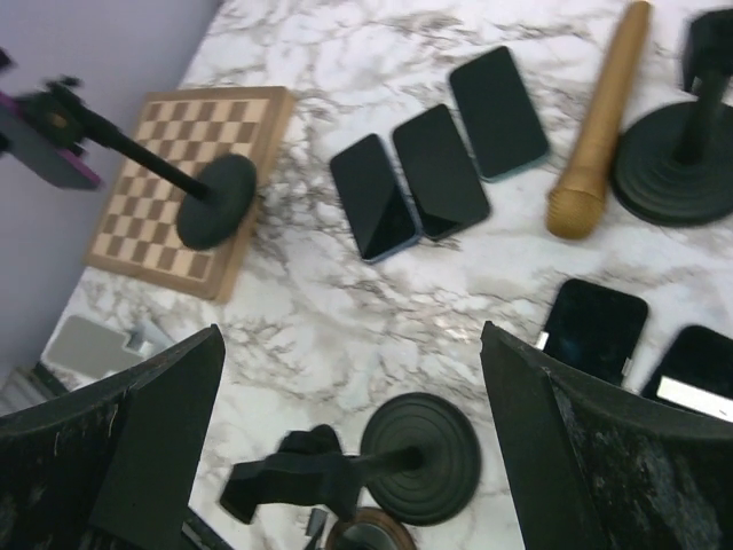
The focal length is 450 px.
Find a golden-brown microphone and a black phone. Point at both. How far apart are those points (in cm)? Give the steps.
Golden-brown microphone: pixel (576, 201), depth ~ 36.4 cm
Black phone: pixel (383, 220), depth ~ 48.1 cm
Difference in the image plane ~ 15.4 cm
Depth difference = 48.1 - 36.4 = 11.7 cm
Distance = sqrt(difference in the image plane**2 + depth difference**2) = sqrt(15.4**2 + 11.7**2) = 19.3 cm
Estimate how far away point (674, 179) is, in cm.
36.5
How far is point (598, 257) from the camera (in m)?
0.389
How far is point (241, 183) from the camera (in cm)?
46.0
